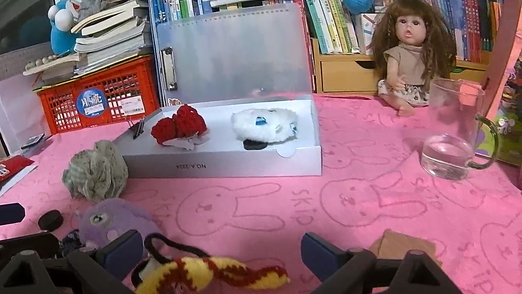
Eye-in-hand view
Moving the white fluffy plush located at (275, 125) horizontally to reach the white box located at (365, 22): right or left?
Answer:
Right.
Horizontal position check: is the doll right or left of the white fluffy plush in the image?
Answer:
Right.
Which way in the image, up or down, should the robot move the white fluffy plush to put it at the doll?
Answer:
Up.
For grasp planning: is the width of the white fluffy plush less than 6 cm?
Answer:
Yes.
The white box located at (365, 22) won't move. To reach it, does the white fluffy plush go up or down in the image?
Answer:
Up.
